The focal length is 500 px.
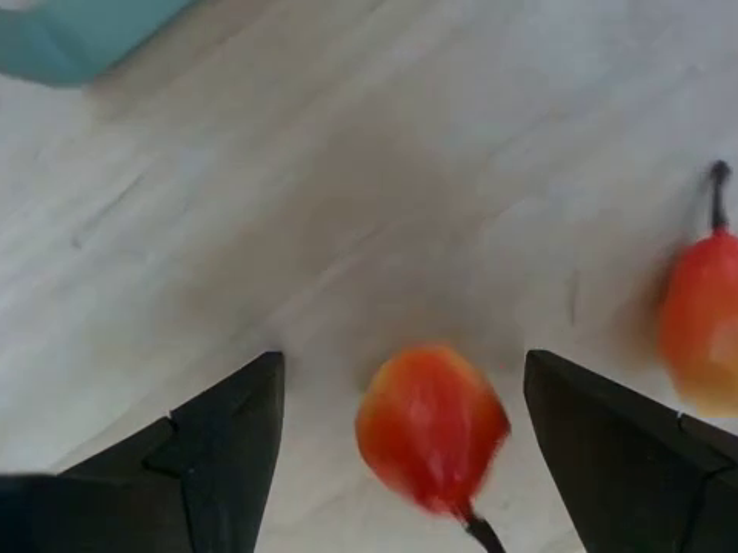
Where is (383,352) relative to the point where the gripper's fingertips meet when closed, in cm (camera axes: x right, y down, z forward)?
(-0.4, -0.3, 0.4)

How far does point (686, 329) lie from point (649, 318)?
16 mm

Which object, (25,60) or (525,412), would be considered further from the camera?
(525,412)

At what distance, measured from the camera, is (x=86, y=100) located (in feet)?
0.31

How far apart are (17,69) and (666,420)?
0.404 feet

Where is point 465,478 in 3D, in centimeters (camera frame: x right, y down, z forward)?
(1.7, 3.6, 8.8)

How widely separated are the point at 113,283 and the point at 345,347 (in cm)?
5.2

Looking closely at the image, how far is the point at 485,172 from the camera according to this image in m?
0.10

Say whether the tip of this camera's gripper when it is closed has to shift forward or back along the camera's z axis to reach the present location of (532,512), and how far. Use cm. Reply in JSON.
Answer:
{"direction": "forward", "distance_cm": 2.0}

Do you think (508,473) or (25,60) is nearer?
(25,60)

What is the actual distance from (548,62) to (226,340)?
0.09 meters

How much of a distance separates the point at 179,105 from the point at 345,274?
4.7cm

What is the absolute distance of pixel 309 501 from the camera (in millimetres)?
123

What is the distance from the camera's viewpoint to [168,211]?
10.1cm

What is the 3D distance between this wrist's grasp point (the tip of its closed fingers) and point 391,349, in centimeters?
0.6

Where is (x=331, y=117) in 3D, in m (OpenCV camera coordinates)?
(-0.008, -0.032, 0.099)

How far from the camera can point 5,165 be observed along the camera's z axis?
0.314 feet

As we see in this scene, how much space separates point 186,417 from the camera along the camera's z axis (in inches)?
2.89

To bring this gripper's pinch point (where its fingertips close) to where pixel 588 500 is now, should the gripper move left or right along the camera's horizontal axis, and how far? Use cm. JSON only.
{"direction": "right", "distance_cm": 2.9}

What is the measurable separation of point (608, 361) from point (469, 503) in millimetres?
53

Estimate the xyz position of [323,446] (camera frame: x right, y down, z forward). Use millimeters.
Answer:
(-11, 41, 119)

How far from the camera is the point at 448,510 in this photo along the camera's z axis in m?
0.09

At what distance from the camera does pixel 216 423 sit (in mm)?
71

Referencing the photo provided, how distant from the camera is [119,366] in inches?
4.29
